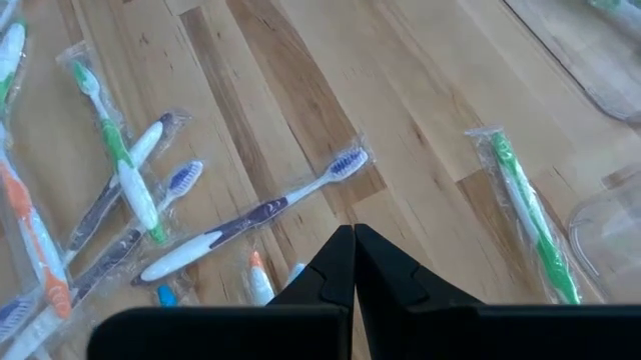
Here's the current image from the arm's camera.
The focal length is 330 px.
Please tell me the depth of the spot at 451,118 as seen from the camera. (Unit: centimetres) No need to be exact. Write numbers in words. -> twenty-four centimetres
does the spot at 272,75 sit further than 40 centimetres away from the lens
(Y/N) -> N
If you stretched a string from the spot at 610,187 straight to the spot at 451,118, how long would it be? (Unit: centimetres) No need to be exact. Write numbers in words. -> twelve centimetres
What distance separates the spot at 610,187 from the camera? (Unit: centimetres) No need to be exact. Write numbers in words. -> twenty-two centimetres
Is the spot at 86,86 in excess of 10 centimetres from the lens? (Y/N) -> Y
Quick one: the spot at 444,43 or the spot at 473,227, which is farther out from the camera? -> the spot at 444,43
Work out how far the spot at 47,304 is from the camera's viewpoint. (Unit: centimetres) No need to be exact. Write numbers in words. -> twenty-one centimetres
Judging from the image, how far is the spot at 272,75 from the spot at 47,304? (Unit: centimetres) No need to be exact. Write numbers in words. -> twenty-two centimetres
